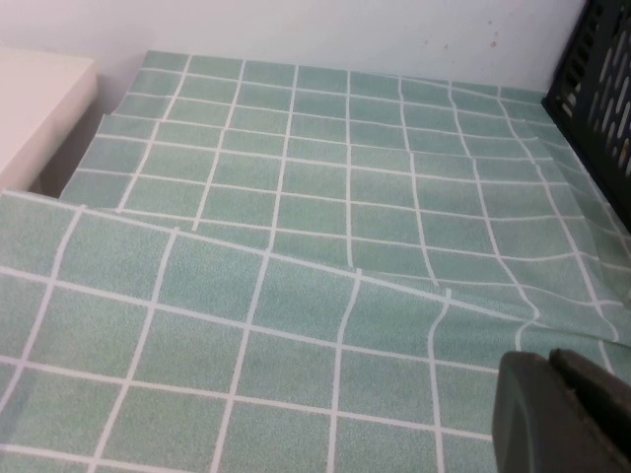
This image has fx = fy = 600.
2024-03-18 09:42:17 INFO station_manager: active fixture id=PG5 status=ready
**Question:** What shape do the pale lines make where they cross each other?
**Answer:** They form a grid of four-sided, roughly square cells.

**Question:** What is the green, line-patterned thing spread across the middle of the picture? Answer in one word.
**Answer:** Cloth

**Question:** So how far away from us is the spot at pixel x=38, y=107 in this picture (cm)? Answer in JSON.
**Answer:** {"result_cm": 45.8}

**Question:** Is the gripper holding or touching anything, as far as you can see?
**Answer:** Nothing that can be seen

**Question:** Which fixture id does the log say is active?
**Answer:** The active fixture id is PG5.

